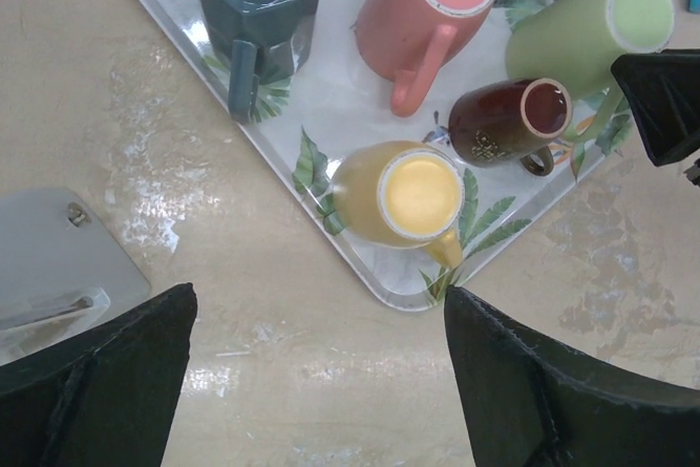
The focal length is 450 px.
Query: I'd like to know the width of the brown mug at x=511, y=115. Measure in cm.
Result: 6.0 centimeters.
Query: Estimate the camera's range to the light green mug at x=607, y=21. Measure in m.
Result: 0.300 meters.
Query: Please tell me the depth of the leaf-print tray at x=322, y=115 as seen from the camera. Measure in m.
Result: 0.367 meters.
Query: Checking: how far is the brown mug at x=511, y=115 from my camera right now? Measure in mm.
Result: 312 millimeters.
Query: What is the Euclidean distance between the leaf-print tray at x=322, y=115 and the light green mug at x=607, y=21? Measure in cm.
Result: 21.1 centimeters.
